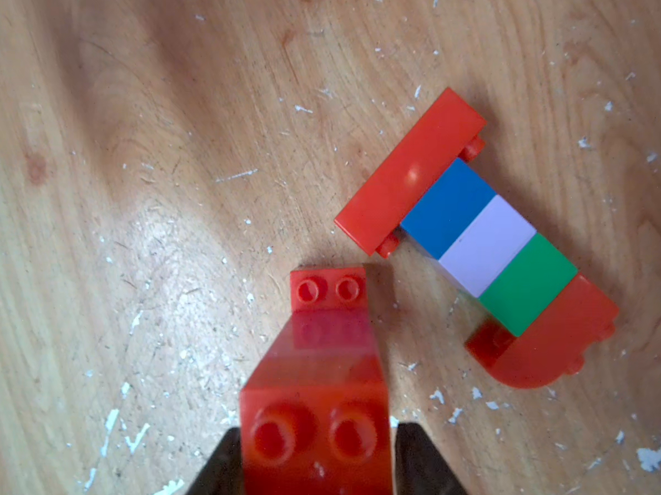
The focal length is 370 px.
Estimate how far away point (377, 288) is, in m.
0.174
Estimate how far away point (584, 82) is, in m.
0.164
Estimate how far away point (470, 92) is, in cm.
16.9
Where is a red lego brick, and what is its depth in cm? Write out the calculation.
Position in the image: (443, 136)
Edge pixels: (355, 243), (472, 108)
Size in pixels = √((472 − 355)² + (243 − 108)²) = 179 px
Physical size ≈ 6.3 cm
Distance = focal length × physical size / size in pixels = 370 × 6.3 / 179 = 13.0 cm
